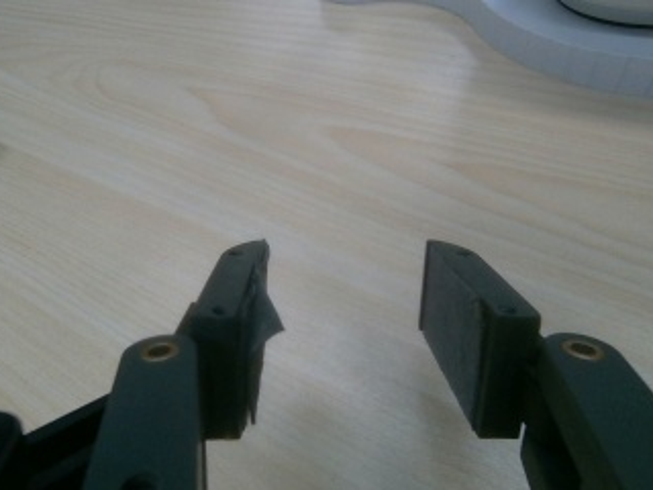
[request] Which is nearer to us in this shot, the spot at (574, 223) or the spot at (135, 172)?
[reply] The spot at (574, 223).
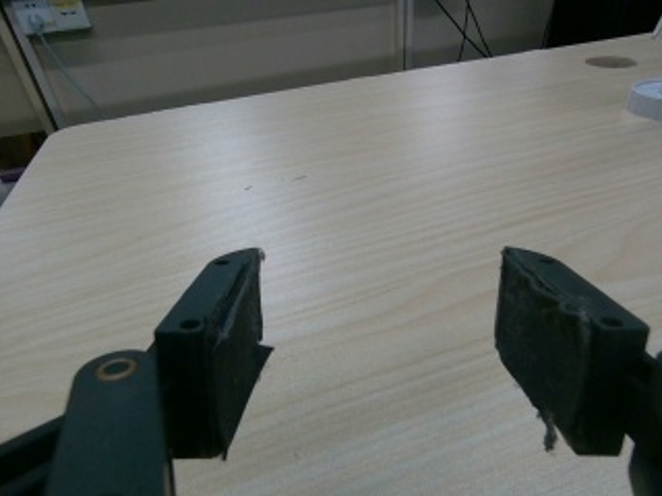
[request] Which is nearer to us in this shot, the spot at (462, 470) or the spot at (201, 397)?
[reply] The spot at (201, 397).
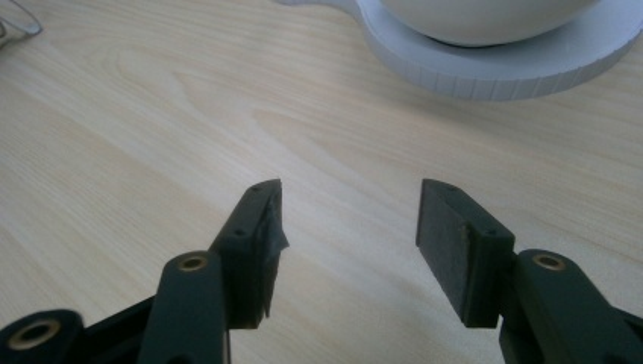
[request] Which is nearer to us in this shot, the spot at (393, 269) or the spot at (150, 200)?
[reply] The spot at (393, 269).
